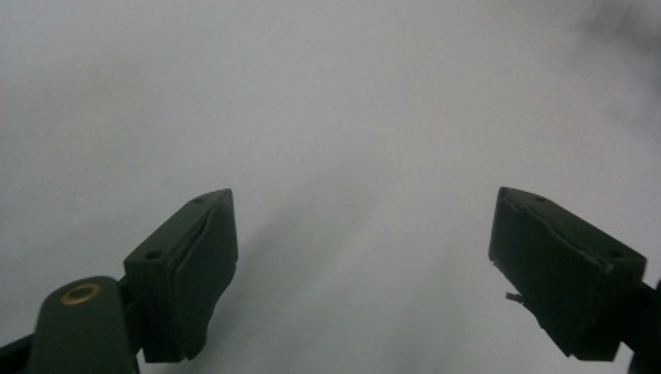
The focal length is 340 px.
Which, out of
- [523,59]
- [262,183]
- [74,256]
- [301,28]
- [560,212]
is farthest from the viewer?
[523,59]

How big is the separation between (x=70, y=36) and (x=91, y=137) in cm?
5.1

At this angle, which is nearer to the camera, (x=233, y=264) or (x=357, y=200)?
(x=233, y=264)

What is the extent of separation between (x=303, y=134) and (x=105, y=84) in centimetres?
8.6

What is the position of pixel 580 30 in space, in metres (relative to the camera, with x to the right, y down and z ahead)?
(0.201, -0.126, 0.270)

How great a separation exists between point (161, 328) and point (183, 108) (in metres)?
0.107

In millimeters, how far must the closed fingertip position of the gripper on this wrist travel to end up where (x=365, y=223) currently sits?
39

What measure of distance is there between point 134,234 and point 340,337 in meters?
0.086

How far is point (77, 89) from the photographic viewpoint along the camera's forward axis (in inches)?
5.39

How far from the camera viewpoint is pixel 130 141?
0.135 meters

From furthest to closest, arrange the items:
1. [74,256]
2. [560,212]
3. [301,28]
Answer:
1. [301,28]
2. [74,256]
3. [560,212]

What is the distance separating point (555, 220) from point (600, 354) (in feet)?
0.092

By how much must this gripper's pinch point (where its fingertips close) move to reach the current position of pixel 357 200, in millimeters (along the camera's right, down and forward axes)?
(3, -2, 41)

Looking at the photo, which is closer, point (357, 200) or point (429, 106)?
point (357, 200)

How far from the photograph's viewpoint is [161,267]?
0.206ft

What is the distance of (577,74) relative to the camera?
9.64 inches

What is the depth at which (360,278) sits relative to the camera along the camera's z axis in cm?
14.1

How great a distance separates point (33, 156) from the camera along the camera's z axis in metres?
0.123

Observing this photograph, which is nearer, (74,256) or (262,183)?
(74,256)

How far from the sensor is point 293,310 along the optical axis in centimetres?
12.8

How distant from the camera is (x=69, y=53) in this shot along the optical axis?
14.1 centimetres

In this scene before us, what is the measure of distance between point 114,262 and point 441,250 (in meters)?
0.133

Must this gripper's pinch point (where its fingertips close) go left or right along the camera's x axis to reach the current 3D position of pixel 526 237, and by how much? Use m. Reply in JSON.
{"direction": "right", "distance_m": 0.038}

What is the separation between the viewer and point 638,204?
0.684 ft

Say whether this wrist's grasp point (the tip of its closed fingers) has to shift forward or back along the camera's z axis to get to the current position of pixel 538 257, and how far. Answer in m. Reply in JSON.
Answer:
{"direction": "back", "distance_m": 0.036}

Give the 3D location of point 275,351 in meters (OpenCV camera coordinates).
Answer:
(-0.020, 0.059, 0.121)

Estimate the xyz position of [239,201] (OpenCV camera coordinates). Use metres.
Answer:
(-0.037, 0.006, 0.138)
